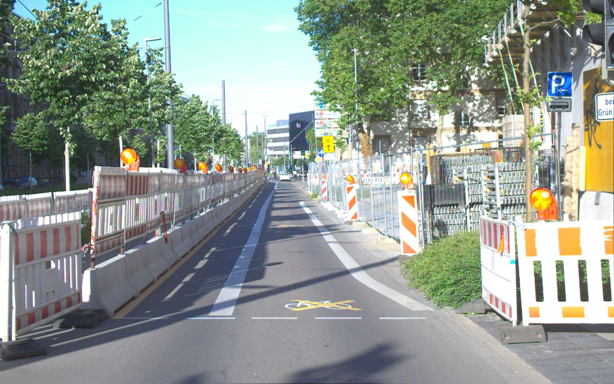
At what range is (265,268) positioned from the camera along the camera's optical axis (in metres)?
18.2

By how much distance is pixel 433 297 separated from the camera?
13500mm

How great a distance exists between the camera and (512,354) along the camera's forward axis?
370 inches

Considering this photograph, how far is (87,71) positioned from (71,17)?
4.70ft

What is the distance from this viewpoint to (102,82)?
2608 cm

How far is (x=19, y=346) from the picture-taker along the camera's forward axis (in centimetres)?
913

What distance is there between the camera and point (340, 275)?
16.9 meters

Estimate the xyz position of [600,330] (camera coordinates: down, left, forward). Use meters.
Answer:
(1.33, -2.76, 10.26)

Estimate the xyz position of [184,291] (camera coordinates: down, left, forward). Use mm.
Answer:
(1352, 1585, 14463)

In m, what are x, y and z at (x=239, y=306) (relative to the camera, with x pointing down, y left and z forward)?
(1.38, 0.77, 12.92)

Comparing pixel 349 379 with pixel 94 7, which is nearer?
pixel 349 379

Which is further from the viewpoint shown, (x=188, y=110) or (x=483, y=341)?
(x=188, y=110)

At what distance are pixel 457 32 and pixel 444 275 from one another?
222ft

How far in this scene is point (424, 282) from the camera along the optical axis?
14726 mm

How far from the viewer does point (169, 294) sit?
46.2 feet

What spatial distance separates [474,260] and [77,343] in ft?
17.9

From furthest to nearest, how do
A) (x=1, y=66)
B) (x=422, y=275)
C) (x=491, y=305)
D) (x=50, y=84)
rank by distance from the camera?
(x=50, y=84) → (x=1, y=66) → (x=422, y=275) → (x=491, y=305)

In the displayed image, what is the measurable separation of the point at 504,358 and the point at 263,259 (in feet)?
37.1

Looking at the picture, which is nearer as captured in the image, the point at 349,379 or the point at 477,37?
the point at 349,379

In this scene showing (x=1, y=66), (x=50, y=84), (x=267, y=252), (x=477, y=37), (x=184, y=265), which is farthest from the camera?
(x=477, y=37)

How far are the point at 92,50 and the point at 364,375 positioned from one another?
1835 centimetres

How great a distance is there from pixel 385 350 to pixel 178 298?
4738mm

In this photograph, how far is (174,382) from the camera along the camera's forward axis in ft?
26.9
